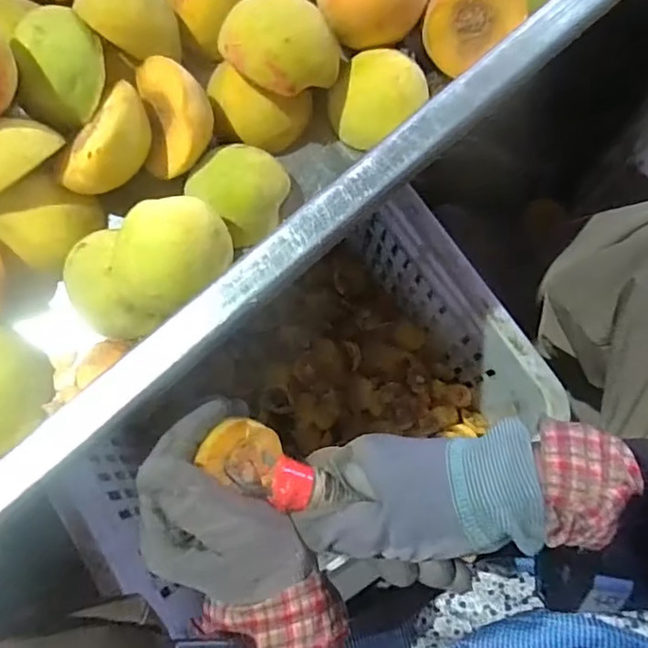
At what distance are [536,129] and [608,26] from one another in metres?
0.14

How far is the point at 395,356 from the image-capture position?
588 millimetres

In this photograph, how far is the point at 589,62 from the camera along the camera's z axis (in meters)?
0.69

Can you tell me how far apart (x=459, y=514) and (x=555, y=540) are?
0.04 m

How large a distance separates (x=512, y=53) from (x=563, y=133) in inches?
19.07

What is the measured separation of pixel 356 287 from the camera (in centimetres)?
62.3

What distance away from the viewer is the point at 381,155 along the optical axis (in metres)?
0.28

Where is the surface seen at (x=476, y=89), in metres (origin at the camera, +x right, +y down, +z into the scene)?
(0.077, -0.118, 0.288)

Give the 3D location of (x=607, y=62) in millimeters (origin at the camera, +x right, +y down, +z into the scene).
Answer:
(341, -315, 687)

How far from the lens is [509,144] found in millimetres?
759

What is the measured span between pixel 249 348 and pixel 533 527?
42.5cm

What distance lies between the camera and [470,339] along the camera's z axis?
496 millimetres

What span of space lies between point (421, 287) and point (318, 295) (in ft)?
0.45

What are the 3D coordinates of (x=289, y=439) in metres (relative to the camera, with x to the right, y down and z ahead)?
(-0.035, 0.117, 0.578)

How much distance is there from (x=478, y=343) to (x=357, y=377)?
0.14m

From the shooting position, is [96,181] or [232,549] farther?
[96,181]

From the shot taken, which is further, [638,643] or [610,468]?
[638,643]

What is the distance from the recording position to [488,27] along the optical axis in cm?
32.6

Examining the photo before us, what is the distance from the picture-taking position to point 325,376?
23.12 inches

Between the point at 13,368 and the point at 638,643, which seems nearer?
the point at 13,368

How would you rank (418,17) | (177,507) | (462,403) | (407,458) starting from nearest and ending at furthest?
(177,507) → (407,458) → (418,17) → (462,403)

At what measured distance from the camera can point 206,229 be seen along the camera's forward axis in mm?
267

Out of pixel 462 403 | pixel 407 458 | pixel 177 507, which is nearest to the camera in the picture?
pixel 177 507
